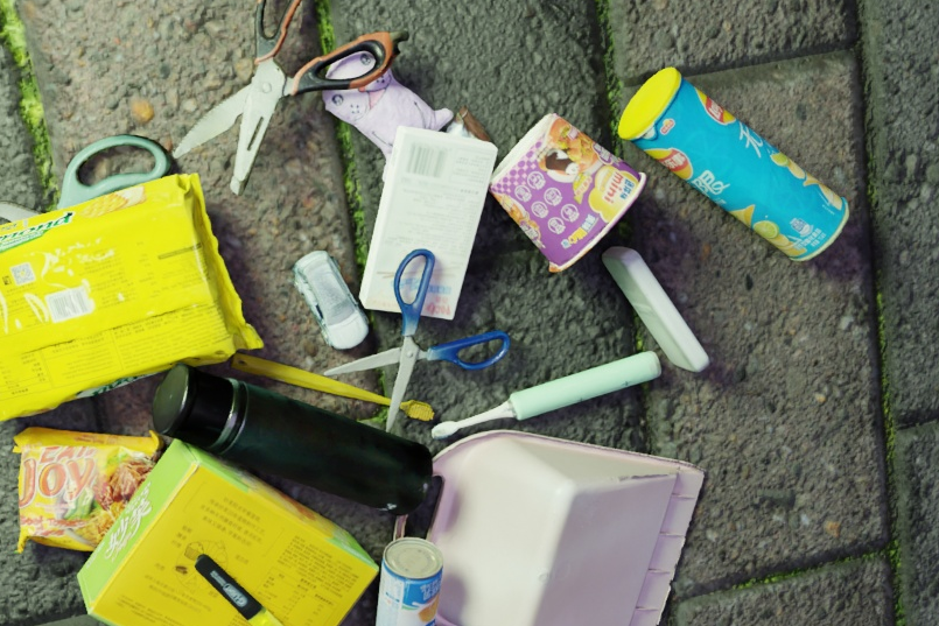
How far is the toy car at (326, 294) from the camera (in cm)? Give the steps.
Edges: (306, 254), (356, 346)
Actual span across the view: about 9.2 cm
Span in pixels = sqrt((356 - 306)^2 + (346 - 254)^2) = 105 px
Focal length: about 1070 px
Depth = focal length * actual span / span in pixels = 1070 * 9.2 / 105 = 93.8 cm
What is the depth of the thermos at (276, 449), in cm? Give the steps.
Edges: (153, 396), (430, 488)
Actual span across the view: about 24.8 cm
Span in pixels = sqrt((430 - 153)^2 + (488 - 396)^2) = 292 px
Depth = focal length * actual span / span in pixels = 1070 * 24.8 / 292 = 90.9 cm
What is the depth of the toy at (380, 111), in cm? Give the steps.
Edges: (342, 58), (445, 128)
Actual span across the view: about 10.5 cm
Span in pixels = sqrt((445 - 342)^2 + (128 - 58)^2) = 125 px
Depth = focal length * actual span / span in pixels = 1070 * 10.5 / 125 = 89.9 cm
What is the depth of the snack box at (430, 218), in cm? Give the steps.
Edges: (435, 130), (397, 311)
Actual span across the view: about 15.9 cm
Span in pixels = sqrt((435 - 397)^2 + (311 - 130)^2) = 185 px
Depth = focal length * actual span / span in pixels = 1070 * 15.9 / 185 = 92.0 cm
